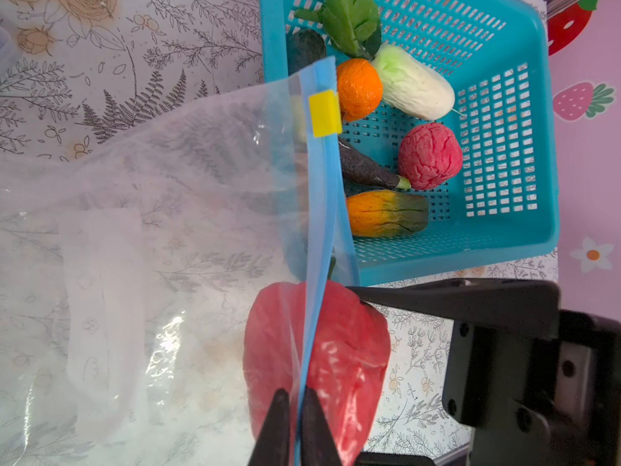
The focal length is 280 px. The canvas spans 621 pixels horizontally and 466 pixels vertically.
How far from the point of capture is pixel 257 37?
0.964 feet

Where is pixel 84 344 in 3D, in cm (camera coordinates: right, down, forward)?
(-17.8, 8.1, 21.1)

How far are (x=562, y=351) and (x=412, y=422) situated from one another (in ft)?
1.015

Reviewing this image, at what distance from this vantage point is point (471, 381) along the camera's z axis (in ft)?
0.494

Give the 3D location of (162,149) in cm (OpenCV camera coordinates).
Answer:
(-13.0, -6.8, 24.3)

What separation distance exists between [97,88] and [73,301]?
0.161 meters

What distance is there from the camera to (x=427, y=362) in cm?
38.7

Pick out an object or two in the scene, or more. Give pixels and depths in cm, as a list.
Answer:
- open zip-top bag [123, 195]: 23.4 cm

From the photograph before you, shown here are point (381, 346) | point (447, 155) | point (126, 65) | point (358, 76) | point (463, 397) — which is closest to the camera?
point (381, 346)

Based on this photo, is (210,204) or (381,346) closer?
(381,346)

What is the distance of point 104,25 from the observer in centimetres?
23.0

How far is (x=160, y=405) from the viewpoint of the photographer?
23.3 centimetres

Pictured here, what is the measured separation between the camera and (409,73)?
324 millimetres

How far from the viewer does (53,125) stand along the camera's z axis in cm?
21.0

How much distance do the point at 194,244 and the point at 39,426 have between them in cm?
16.6

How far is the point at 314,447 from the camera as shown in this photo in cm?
6.7

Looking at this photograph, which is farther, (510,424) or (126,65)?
(126,65)

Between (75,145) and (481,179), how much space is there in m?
0.460
